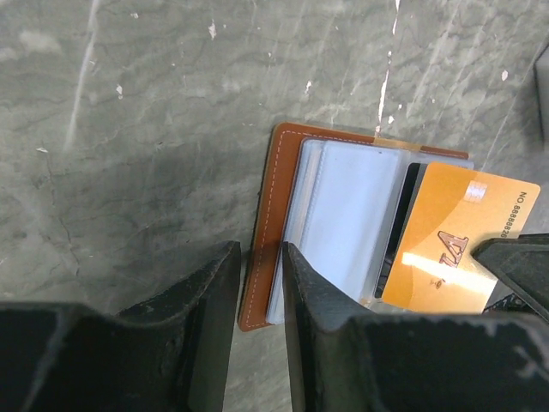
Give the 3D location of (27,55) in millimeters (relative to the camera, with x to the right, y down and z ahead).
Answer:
(-69, -43, 93)

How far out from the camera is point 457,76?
19.7 cm

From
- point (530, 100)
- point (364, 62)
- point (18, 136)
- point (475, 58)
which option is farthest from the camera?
point (530, 100)

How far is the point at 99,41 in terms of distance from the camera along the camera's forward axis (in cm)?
10.0

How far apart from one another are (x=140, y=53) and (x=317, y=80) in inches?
2.90

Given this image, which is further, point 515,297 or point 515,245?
point 515,297

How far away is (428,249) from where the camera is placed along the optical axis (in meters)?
0.18

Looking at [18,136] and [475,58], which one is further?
[475,58]

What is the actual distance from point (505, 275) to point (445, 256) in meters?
0.03

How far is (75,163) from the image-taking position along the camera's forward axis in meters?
0.11

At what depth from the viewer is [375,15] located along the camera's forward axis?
15.1cm

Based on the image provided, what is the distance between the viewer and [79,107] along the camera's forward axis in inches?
4.06

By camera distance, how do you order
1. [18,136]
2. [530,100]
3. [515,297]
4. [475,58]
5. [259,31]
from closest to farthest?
[18,136]
[259,31]
[475,58]
[530,100]
[515,297]

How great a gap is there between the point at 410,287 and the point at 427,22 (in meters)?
0.14

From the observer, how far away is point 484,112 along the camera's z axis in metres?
0.23

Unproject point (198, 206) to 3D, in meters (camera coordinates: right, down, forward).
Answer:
(-0.030, -0.001, 0.136)

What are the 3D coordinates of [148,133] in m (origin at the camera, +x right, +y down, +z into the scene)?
(-0.043, -0.026, 0.117)

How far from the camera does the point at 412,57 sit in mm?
172

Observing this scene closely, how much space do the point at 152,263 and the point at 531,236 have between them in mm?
186

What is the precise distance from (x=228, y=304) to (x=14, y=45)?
101mm

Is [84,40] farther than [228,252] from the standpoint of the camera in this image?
No

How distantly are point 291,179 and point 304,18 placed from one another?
0.214 ft

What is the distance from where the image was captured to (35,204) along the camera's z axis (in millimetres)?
106
